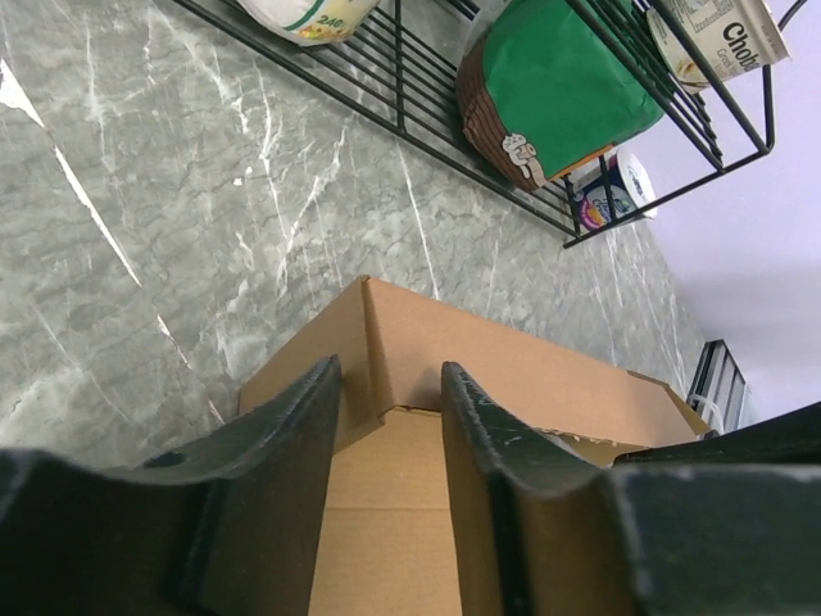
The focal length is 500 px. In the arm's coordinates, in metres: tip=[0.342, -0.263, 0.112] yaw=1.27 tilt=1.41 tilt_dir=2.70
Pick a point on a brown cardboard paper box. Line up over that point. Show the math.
Brown cardboard paper box: at (512, 372)
Spot straight below the gripper: (388, 370)
Error right in the picture ≈ 0.057 m
Error up in the picture ≈ 0.012 m
Picture right, in the arm's axes = (cos(yaw), sin(yaw)) = (cos(1.27), sin(1.27)) = (0.296, 0.955)
Picture up, in the arm's axes = (-sin(yaw), cos(yaw)) = (-0.955, 0.296)
Move = error right × picture right + error up × picture up = 0.057 × (0.296, 0.955) + 0.012 × (-0.955, 0.296) = (0.005, 0.058) m
Goal = tip + move = (0.342, -0.263) + (0.005, 0.058) = (0.347, -0.205) m
Length of the move = √(0.005² + 0.058²) = 0.058 m
Lined up before moving (within 0.02 m)? 0.058 ≥ 0.02, so no
